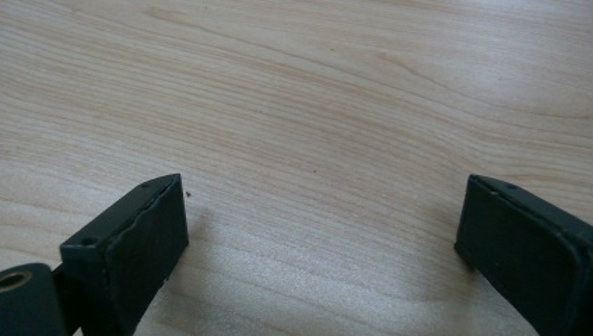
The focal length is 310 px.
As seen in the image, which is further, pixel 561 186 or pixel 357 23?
pixel 357 23

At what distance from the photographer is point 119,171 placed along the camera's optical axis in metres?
0.108

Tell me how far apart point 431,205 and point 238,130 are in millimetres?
74

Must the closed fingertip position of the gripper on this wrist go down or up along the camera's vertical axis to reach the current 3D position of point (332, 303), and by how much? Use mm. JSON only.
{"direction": "down", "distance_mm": 33}

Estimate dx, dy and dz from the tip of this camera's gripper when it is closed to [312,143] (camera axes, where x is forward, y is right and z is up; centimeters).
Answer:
(0.1, -0.3, 1.6)

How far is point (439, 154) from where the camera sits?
112 millimetres

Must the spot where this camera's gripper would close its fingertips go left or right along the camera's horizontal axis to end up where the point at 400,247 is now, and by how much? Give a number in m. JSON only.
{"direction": "right", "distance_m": 0.024}

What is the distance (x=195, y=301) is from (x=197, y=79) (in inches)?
3.44

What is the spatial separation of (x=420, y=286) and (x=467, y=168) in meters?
0.047

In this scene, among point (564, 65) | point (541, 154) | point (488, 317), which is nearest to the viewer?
point (488, 317)

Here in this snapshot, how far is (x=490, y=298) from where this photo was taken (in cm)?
8.9

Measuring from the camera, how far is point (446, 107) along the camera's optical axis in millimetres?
122

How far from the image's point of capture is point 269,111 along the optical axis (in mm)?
121

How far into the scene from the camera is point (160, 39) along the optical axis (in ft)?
0.458

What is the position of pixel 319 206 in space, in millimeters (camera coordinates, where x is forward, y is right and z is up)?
(102, 8, -13)

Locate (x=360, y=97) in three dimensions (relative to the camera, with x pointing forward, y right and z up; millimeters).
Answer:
(124, 26, 29)

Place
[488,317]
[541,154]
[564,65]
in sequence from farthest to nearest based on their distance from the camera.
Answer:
[564,65]
[541,154]
[488,317]

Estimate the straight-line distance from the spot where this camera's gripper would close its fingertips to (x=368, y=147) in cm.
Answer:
2.3

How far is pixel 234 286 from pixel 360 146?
6.5 cm

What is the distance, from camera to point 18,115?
12.0 cm

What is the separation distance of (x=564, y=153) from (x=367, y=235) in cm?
8.3

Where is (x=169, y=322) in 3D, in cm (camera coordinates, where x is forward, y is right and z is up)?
(8.6, -3.6, -4.4)

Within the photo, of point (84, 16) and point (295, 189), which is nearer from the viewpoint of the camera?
point (295, 189)

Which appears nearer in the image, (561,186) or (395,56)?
(561,186)

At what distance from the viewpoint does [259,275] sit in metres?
0.092

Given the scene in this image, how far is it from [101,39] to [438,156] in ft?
0.509

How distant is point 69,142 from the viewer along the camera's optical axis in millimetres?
114
